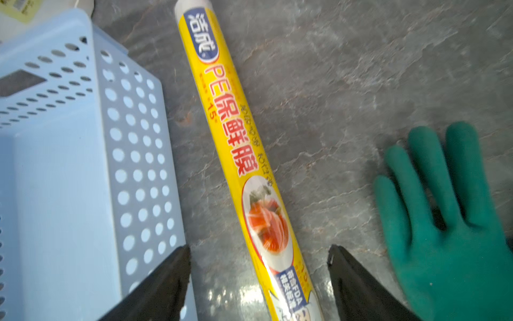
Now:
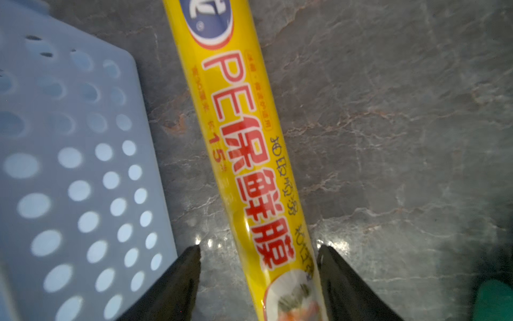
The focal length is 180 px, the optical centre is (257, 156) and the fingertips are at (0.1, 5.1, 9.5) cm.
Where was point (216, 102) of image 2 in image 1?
[211, 88]
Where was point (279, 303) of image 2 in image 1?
[250, 196]
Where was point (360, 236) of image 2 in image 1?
[305, 171]
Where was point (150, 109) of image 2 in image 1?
[168, 111]
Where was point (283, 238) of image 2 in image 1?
[250, 156]
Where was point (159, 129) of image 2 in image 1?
[174, 124]
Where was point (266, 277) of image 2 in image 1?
[241, 180]
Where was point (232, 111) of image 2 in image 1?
[218, 91]
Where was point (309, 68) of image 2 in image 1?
[262, 77]
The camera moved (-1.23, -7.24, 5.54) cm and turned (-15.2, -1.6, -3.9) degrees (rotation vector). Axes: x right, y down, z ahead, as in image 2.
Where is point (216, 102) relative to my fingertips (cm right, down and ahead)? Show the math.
Match in image 1: (211, 88)
Lens distortion: small, but non-square pixels can throw off triangulation
Estimated depth ≈ 7.6 cm
Right of the camera ≈ -1.7 cm
Down from the camera ≈ -2.1 cm
Offset = (right, down, depth) - fingertips = (-1.7, -2.1, 7.6) - (0.1, 5.1, 9.5) = (-1.8, -7.2, -1.9) cm
Between the fingers? no
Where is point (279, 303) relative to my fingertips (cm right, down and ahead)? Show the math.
Match in image 1: (250, 196)
Lens distortion: small
Without the rotation = (250, 196) rotated by (15.2, 1.6, 3.9) degrees = (254, 147)
Parallax in y = 147 - 303 = -156 px
Pixels from centre = 147 - 156 = -9 px
Depth = (focal length · move down - pixels from centre · move ahead) / parallax = (180 · (-7.24) - (-9) · 5.54) / (-156) = (-1303.2 - (-49.86)) / (-156) = -1253.34 / (-156) = 8.0 cm
Right of the camera ≈ 1.0 cm
Down from the camera ≈ 6.1 cm
Offset = (right, down, depth) - fingertips = (1.0, 6.1, 8.0) - (0.1, 5.1, 9.5) = (0.9, 1.0, -1.5) cm
Between the fingers? yes
